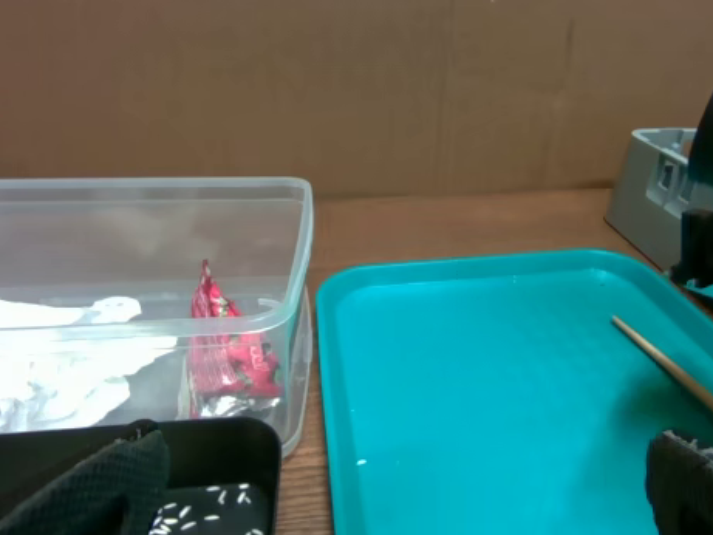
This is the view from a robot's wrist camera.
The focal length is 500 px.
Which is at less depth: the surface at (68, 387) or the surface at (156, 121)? the surface at (68, 387)
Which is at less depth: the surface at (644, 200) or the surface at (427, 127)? the surface at (644, 200)
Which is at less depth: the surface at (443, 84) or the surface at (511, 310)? the surface at (511, 310)
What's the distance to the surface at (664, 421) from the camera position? 0.298 m
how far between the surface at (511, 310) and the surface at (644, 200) 0.205 m
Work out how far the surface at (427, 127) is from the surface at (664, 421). 0.396 m
